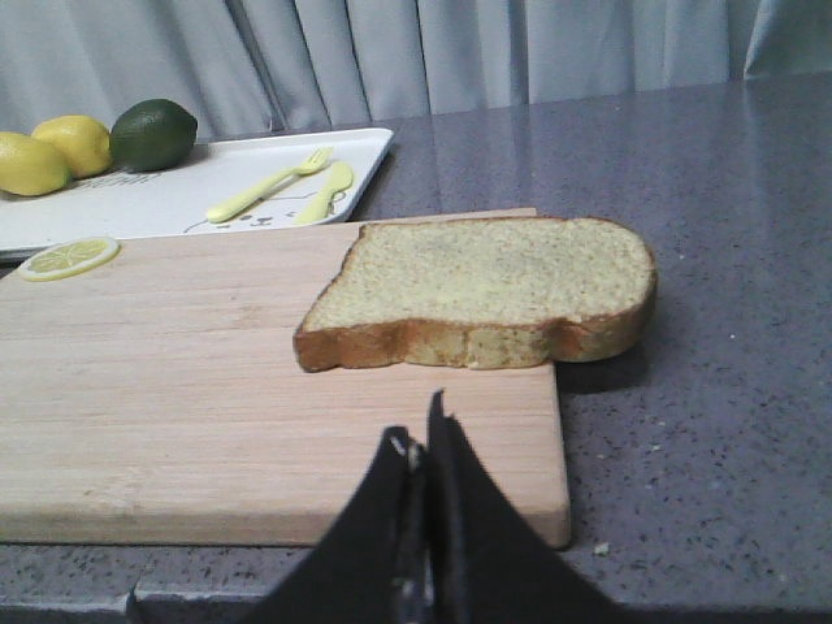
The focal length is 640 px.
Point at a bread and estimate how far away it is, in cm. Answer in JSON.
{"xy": [488, 293], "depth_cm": 26.9}
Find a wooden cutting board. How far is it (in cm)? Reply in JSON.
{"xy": [170, 391], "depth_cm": 26.1}
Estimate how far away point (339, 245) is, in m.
0.380
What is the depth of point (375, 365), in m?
0.260
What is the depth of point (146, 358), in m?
0.288
